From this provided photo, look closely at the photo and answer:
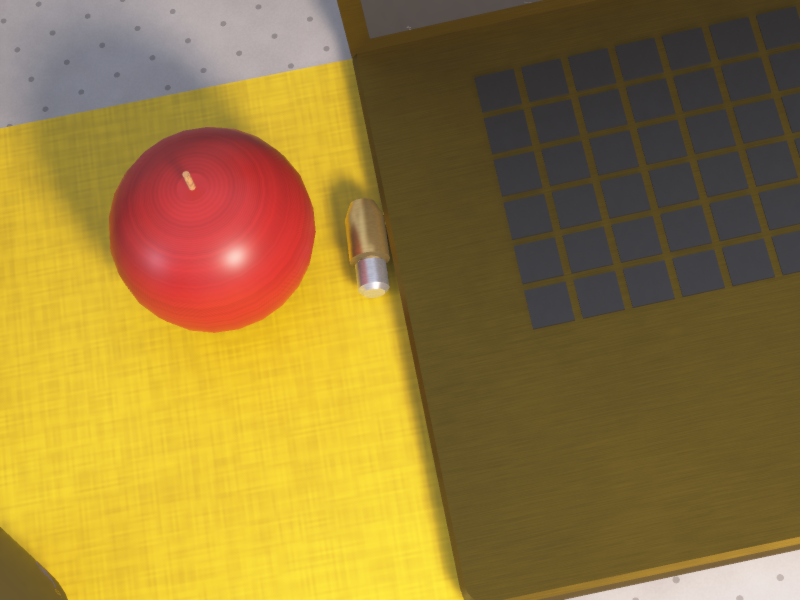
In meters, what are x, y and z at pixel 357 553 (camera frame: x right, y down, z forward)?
(-0.016, 0.093, 0.696)

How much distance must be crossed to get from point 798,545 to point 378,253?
19.1cm

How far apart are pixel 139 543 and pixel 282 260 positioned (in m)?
0.119

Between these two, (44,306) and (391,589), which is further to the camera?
(44,306)

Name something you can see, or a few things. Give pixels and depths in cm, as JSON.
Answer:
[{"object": "plug", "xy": [368, 247], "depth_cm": 72.8}]

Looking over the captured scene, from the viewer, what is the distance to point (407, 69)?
76.1cm

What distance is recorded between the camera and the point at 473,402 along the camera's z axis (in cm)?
70.2

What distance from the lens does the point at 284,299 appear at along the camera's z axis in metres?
0.710

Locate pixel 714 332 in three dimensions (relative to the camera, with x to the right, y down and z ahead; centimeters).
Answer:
(11.6, 1.2, 70.2)

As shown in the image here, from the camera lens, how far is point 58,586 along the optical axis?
2.261ft

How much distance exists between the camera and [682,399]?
693 mm

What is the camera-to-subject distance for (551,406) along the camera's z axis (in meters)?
0.698

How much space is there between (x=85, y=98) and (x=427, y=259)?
168 mm

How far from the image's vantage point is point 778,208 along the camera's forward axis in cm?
71.7

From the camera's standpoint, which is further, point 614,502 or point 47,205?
point 47,205

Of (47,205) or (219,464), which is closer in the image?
(219,464)

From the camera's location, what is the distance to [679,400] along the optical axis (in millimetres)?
693

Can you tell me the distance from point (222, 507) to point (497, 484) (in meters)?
0.104
